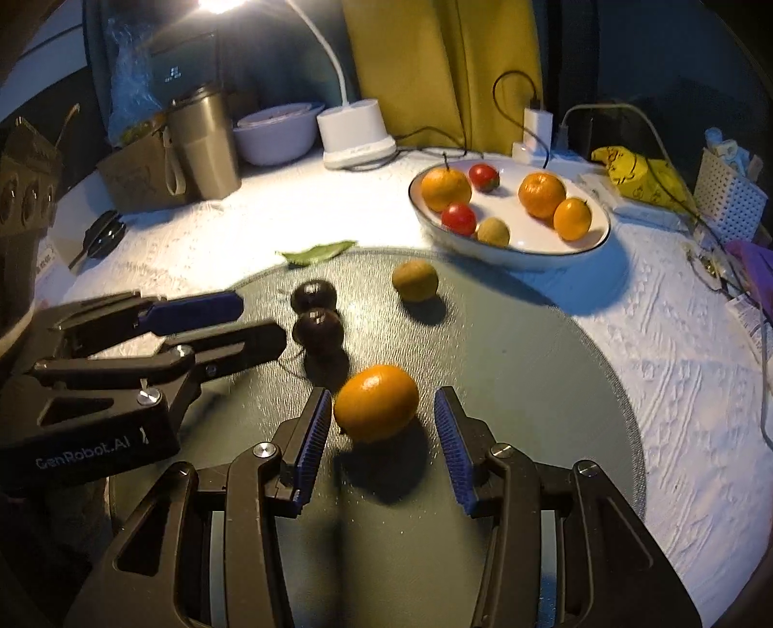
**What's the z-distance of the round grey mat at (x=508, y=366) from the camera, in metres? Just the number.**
0.146

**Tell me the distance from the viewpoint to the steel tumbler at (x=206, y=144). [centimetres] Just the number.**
28.0

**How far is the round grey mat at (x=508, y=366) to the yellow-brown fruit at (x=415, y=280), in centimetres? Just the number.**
7.0

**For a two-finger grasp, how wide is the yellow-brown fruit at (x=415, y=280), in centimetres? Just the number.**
2.6

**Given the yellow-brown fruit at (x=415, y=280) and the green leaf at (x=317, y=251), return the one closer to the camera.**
yellow-brown fruit

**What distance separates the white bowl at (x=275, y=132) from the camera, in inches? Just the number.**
13.2

